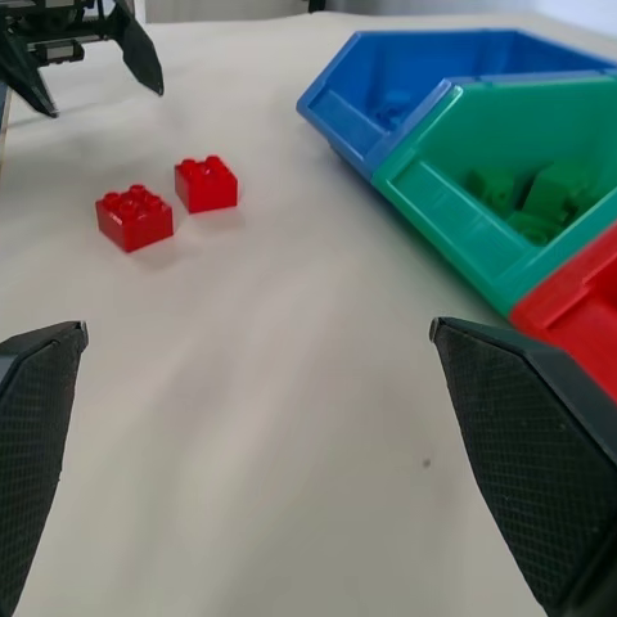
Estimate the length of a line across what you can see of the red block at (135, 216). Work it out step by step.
Actual span: about 3.9 cm
Opposite edges: (101, 228), (169, 205)
Span in pixels = sqrt((169 - 101)^2 + (228 - 205)^2) = 72 px
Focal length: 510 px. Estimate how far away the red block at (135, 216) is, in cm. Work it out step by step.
Distance from the camera = focal length * actual span / span in pixels = 510 * 3.9 / 72 = 27.6 cm
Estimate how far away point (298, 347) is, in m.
0.22
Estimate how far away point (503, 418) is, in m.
0.08
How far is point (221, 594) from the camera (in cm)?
14.1
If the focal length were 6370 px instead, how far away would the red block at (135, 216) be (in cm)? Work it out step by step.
Distance from the camera = focal length * actual span / span in pixels = 6370 * 3.9 / 72 = 345.0 cm
